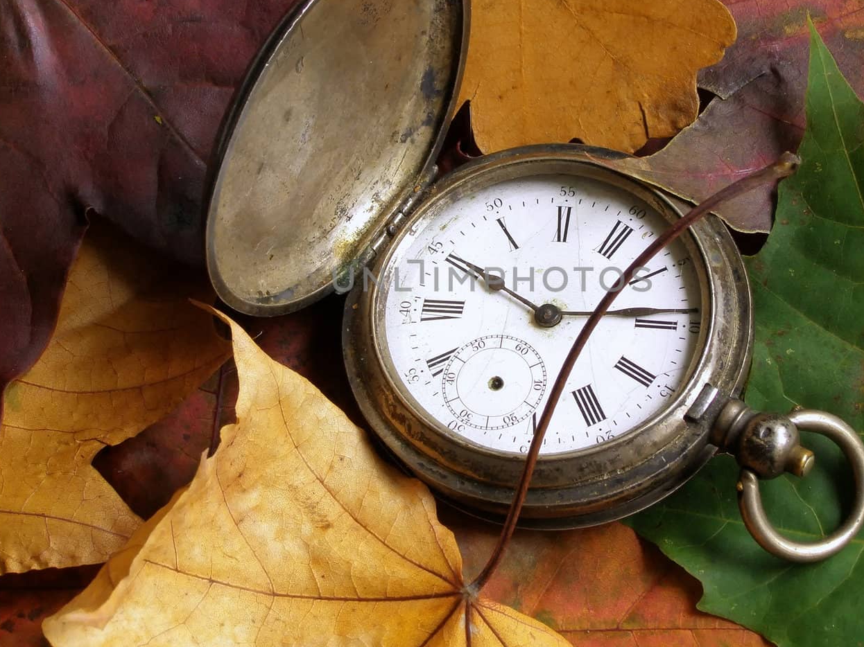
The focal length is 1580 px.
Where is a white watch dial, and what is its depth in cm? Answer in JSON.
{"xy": [506, 337], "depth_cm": 20.3}
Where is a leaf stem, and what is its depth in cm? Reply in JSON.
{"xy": [587, 331], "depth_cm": 17.8}
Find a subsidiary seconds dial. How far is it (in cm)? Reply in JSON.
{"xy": [493, 384], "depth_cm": 19.9}
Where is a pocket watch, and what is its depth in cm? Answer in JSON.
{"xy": [489, 270], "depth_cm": 20.6}
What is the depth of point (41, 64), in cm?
19.1
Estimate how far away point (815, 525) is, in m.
0.191
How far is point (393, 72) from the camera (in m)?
0.205
